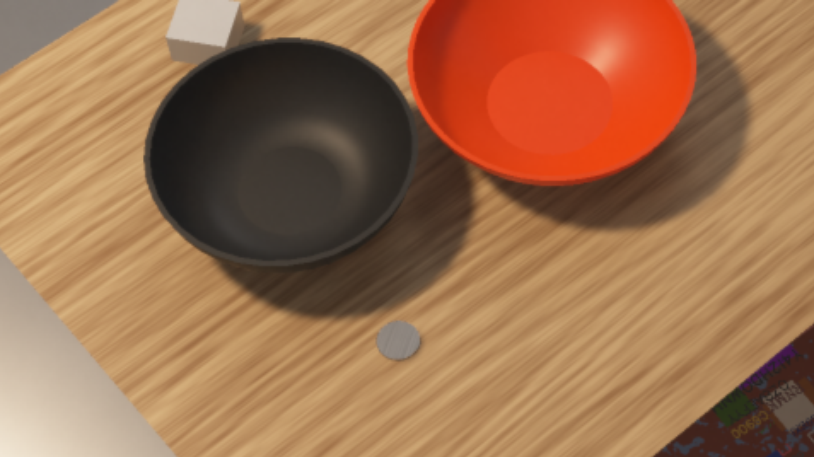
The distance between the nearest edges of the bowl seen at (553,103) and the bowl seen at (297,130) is 0.4 cm.
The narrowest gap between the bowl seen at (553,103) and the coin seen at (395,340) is 8.4 cm.
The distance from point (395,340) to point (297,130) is 13.4 cm.
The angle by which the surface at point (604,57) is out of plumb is 59°.
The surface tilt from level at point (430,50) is 52°.
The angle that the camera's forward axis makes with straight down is 31°.
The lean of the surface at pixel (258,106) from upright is 47°.
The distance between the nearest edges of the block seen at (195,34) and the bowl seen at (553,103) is 10.1 cm.
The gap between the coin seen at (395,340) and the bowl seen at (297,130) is 3.9 cm.
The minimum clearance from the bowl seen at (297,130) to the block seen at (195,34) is 2.5 cm.
